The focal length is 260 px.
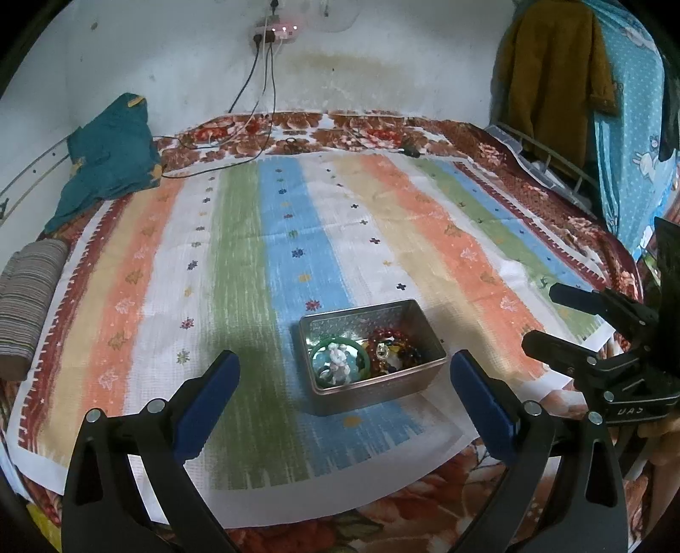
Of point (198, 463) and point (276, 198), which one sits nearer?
point (198, 463)

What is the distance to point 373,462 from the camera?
0.663 feet

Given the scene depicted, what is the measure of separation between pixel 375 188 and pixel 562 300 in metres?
0.536

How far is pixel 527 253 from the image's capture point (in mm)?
527

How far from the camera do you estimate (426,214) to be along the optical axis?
0.570 m

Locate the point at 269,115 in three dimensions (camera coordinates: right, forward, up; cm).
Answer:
(-30.5, 87.7, 67.1)

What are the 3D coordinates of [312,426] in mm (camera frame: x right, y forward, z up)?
(-34, 243, -152)

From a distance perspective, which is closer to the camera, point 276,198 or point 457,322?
point 457,322

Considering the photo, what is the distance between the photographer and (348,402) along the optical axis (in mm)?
242

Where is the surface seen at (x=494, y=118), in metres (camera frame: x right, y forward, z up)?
(0.836, 1.081, 0.908)

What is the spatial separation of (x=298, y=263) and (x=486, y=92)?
140.3 cm

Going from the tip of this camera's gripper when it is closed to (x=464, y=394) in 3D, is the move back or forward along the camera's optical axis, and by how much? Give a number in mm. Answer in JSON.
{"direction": "back", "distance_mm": 38}

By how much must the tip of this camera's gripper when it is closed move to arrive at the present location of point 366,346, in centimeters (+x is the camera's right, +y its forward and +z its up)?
(2.8, 19.2, -4.8)

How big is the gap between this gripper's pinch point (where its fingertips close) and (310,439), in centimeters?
16.6

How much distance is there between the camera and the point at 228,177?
62.3 centimetres

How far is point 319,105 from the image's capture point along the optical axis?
91.9 centimetres

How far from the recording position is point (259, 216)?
0.509 m

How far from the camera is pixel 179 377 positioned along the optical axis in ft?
0.845

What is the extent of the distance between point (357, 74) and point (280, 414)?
117.8cm

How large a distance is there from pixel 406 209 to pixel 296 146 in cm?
48.1

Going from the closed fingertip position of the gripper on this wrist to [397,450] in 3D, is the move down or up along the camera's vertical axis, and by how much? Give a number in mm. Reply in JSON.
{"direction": "down", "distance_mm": 127}

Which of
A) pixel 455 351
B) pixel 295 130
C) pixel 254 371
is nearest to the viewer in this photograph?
pixel 254 371

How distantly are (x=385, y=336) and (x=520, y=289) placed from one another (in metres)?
0.316

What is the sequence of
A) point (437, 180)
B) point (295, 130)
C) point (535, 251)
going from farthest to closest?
point (295, 130) > point (437, 180) > point (535, 251)

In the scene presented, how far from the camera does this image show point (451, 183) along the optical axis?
74.0 cm

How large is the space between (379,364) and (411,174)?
627 millimetres

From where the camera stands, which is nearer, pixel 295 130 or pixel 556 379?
pixel 556 379
